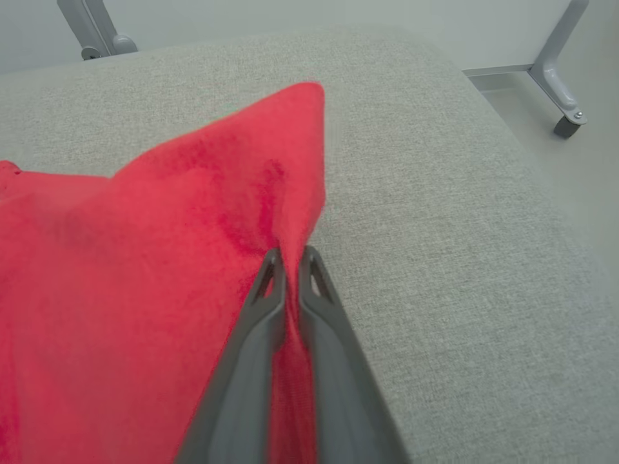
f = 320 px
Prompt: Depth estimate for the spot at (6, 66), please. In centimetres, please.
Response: 53.3 centimetres

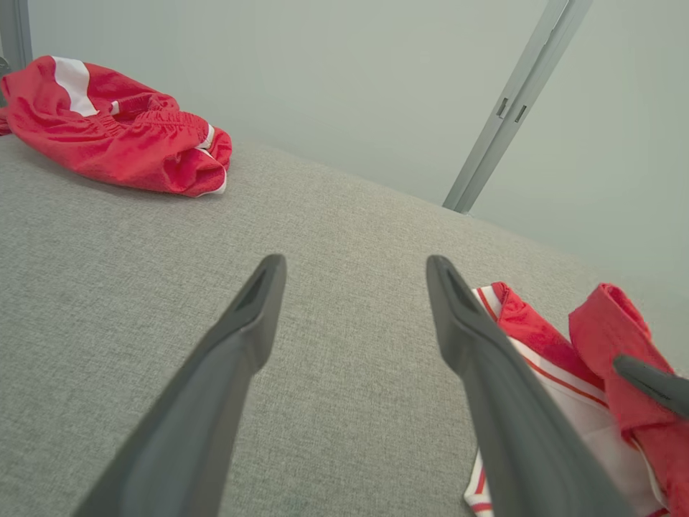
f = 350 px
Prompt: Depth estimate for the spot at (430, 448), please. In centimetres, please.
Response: 20.2 centimetres

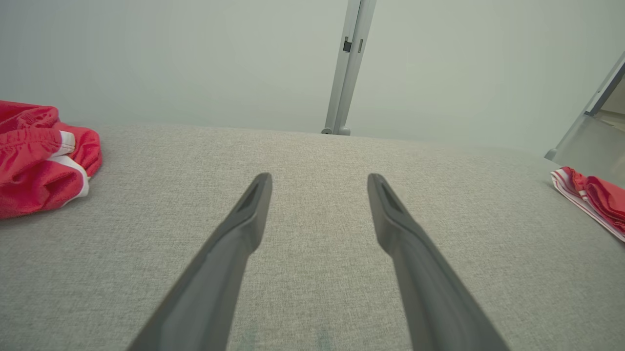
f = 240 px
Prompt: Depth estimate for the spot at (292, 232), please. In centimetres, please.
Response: 21.9 centimetres

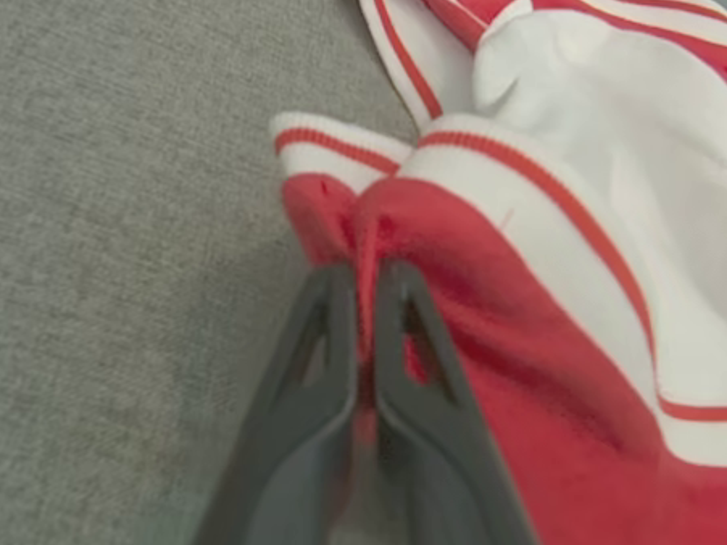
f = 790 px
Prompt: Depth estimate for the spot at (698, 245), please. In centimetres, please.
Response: 18.3 centimetres

